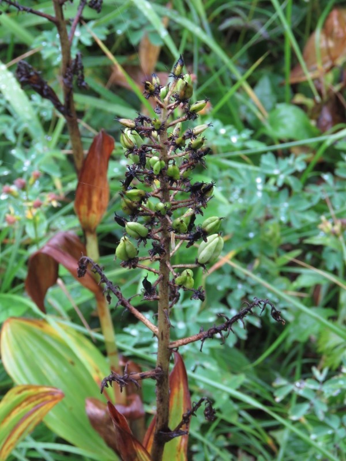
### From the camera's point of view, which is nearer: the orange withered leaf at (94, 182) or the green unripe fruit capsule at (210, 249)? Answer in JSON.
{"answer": "green unripe fruit capsule"}

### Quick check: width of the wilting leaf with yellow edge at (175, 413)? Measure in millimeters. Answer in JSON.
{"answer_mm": 22}

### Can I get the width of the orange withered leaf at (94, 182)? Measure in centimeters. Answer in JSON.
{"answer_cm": 2.1}

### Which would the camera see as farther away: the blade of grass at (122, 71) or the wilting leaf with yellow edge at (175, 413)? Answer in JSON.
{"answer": "blade of grass"}

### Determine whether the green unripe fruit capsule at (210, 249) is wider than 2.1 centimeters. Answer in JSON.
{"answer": false}

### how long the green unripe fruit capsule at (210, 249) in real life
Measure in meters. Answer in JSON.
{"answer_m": 0.017}

